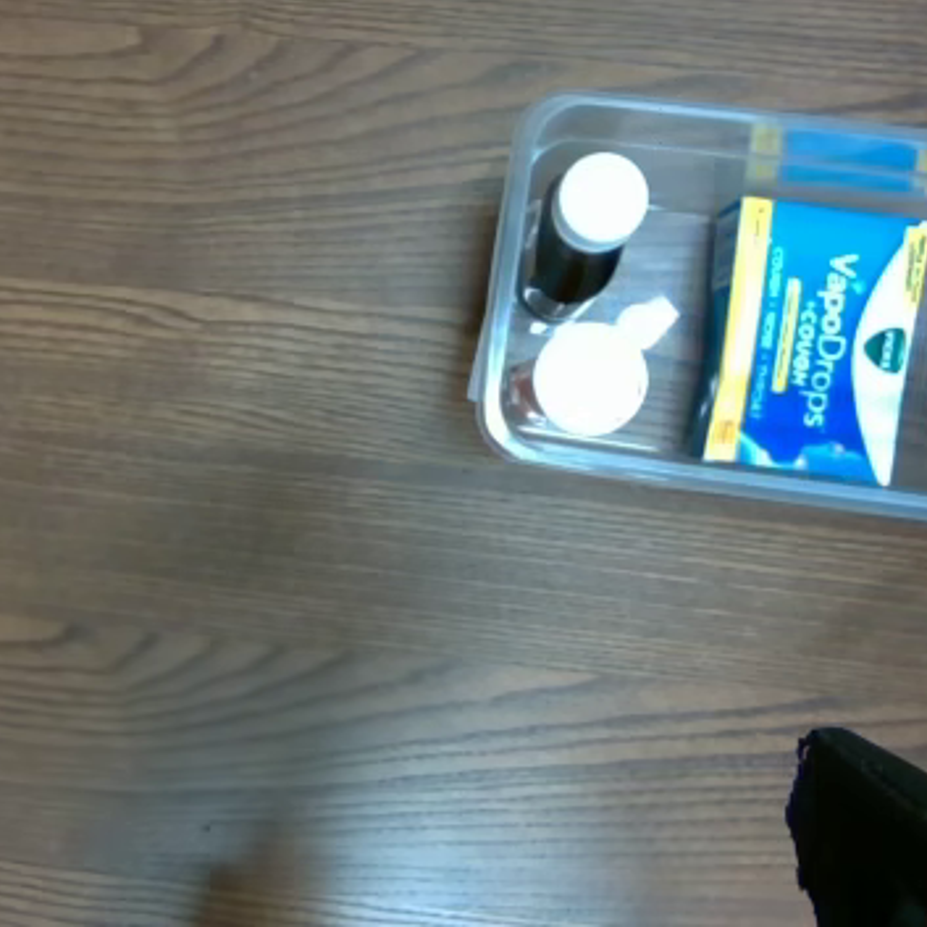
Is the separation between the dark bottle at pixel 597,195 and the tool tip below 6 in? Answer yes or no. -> No
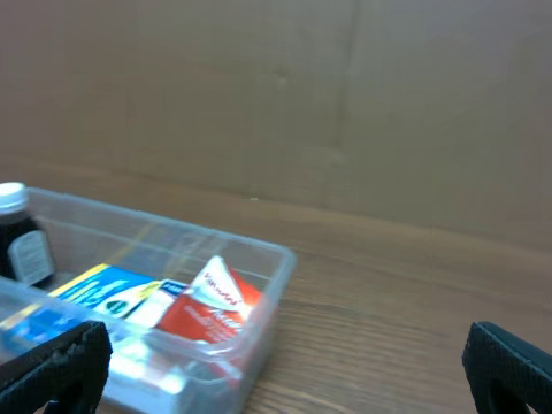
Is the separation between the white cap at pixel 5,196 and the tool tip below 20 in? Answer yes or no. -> Yes
